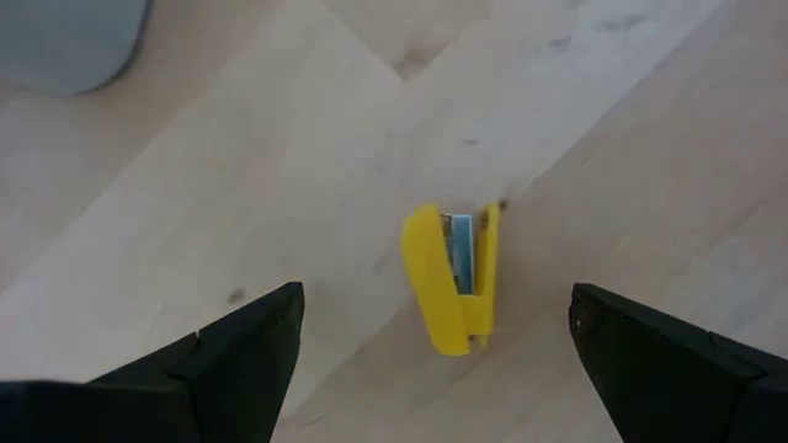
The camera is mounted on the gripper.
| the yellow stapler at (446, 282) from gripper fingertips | 0.5 inches |
